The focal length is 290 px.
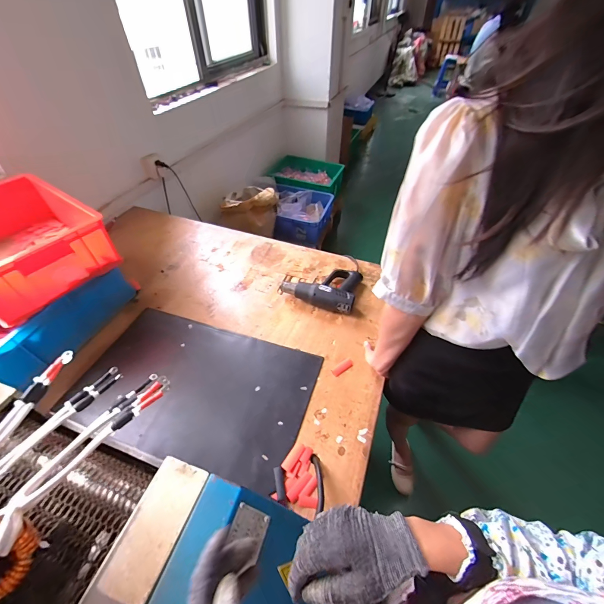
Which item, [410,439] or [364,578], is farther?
[410,439]

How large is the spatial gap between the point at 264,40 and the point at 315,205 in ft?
3.989

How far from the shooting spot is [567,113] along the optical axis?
0.924ft

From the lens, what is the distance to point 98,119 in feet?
3.841

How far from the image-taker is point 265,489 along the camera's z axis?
0.588m

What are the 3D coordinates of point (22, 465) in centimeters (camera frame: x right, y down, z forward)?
(-42.3, 24.8, 44.0)

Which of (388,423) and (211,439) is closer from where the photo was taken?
(211,439)

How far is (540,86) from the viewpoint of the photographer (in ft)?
1.001

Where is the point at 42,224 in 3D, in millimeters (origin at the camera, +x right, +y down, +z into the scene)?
(-821, -247, 920)

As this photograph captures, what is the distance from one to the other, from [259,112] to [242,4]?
2.106ft

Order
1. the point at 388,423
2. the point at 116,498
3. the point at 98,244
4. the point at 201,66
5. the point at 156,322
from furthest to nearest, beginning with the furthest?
the point at 201,66 → the point at 388,423 → the point at 156,322 → the point at 98,244 → the point at 116,498

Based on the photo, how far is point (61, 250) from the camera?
2.209 feet

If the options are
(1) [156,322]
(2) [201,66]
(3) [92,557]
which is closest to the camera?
(3) [92,557]

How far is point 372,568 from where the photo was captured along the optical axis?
27.9cm

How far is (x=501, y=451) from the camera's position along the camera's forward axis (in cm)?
143.8

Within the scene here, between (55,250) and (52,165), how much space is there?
2.095 feet

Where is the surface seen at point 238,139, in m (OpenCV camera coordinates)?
(-0.555, -1.412, 2.533)

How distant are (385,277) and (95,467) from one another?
1.783ft

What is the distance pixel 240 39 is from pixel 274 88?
398 mm

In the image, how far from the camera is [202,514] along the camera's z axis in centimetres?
37.4

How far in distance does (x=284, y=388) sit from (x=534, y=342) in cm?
52.6

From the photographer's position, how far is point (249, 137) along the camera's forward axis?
2.554 m

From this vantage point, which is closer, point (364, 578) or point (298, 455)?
point (364, 578)
